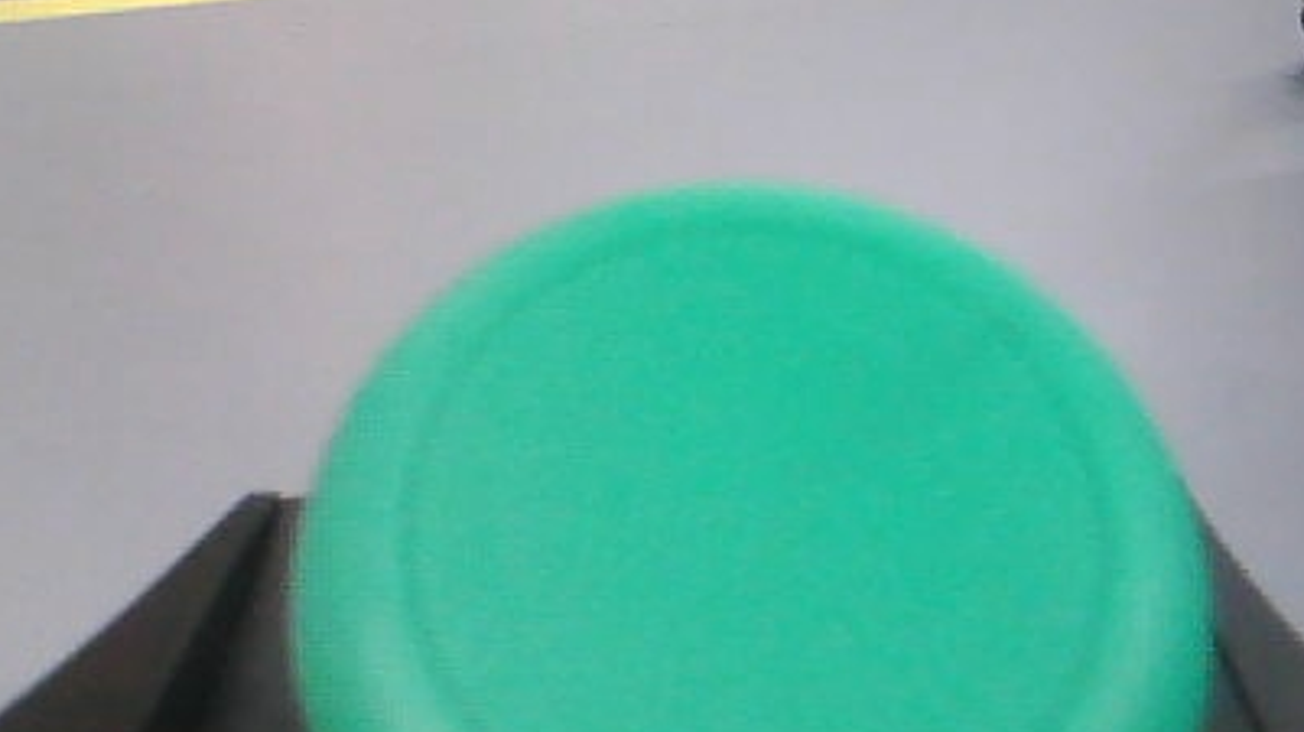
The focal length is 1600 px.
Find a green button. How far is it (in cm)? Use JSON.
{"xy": [752, 613], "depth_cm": 7.8}
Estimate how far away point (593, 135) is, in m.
1.904
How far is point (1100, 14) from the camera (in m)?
2.133
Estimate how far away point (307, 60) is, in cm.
202.9
